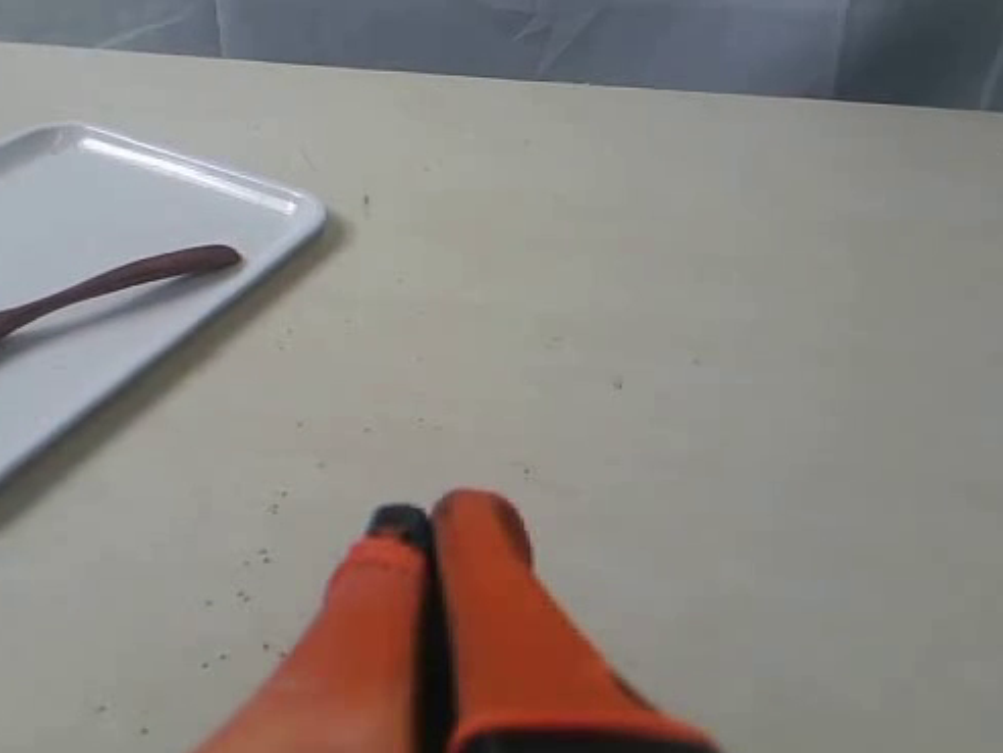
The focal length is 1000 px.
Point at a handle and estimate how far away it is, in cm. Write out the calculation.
Position in the image: (206, 258)
Edges: (4, 315), (233, 248)
Size in the image = √((233 − 4)² + (315 − 248)²) = 239 px
True size ≈ 10.3 cm
Distance = focal length × true size / size in the image = 1000 × 10.3 / 239 = 43.1 cm
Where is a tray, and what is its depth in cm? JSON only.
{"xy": [66, 203], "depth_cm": 51.0}
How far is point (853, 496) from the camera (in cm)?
36.3
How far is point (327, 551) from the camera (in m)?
0.334
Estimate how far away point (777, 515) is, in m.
0.354
